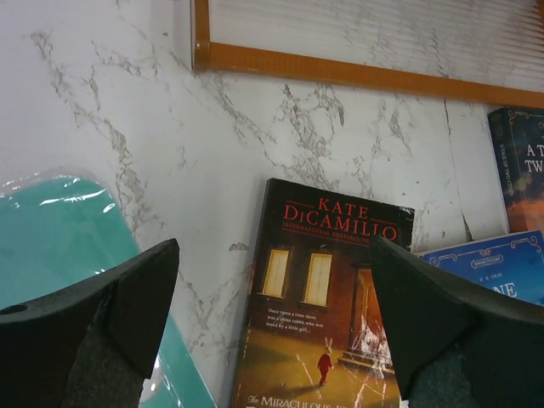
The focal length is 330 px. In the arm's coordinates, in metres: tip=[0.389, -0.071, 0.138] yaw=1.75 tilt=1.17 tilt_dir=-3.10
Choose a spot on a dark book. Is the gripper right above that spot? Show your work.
Dark book: at (314, 352)
Spot straight below the gripper: (229, 269)
Gap right in the picture ≈ 0.063 m
Gap up in the picture ≈ -0.062 m
Picture right, in the arm's axes = (cos(yaw), sin(yaw)) = (cos(1.75), sin(1.75)) = (-0.178, 0.984)
Picture up, in the arm's axes = (-sin(yaw), cos(yaw)) = (-0.984, -0.178)
Move = gap right × picture right + gap up × picture up = 0.063 × (-0.178, 0.984) + (-0.062) × (-0.984, -0.178) = (0.050, 0.073) m
New position = tip + move = (0.389, -0.071) + (0.050, 0.073) = (0.439, 0.002) m
Distance to move = √(0.050² + 0.073²) = 0.088 m
Lined up (within 0.02 m)? 0.088 ≥ 0.02, so no
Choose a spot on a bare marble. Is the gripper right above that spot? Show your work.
Bare marble: at (104, 99)
Spot straight below the gripper: (229, 269)
Gap right in the picture ≈ -0.104 m
Gap up in the picture ≈ 0.128 m
Picture right, in the arm's axes = (cos(yaw), sin(yaw)) = (cos(1.75), sin(1.75)) = (-0.178, 0.984)
Picture up, in the arm's axes = (-sin(yaw), cos(yaw)) = (-0.984, -0.178)
Move = gap right × picture right + gap up × picture up = -0.104 × (-0.178, 0.984) + 0.128 × (-0.984, -0.178) = (-0.107, -0.125) m
New position = tip + move = (0.389, -0.071) + (-0.107, -0.125) = (0.282, -0.196) m
Distance to move = √((-0.107)² + (-0.125)²) = 0.165 m
Lined up (within 0.02 m)? 0.165 ≥ 0.02, so no
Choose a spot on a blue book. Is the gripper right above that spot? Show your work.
Blue book: at (505, 263)
Spot straight below the gripper: (229, 269)
Gap right in the picture ≈ 0.259 m
Gap up in the picture ≈ 0.007 m
Picture right, in the arm's axes = (cos(yaw), sin(yaw)) = (cos(1.75), sin(1.75)) = (-0.178, 0.984)
Picture up, in the arm's axes = (-sin(yaw), cos(yaw)) = (-0.984, -0.178)
Move = gap right × picture right + gap up × picture up = 0.259 × (-0.178, 0.984) + 0.007 × (-0.984, -0.178) = (-0.053, 0.254) m
New position = tip + move = (0.389, -0.071) + (-0.053, 0.254) = (0.336, 0.183) m
Distance to move = √((-0.053)² + 0.254²) = 0.259 m
Lined up (within 0.02 m)? 0.259 ≥ 0.02, so no
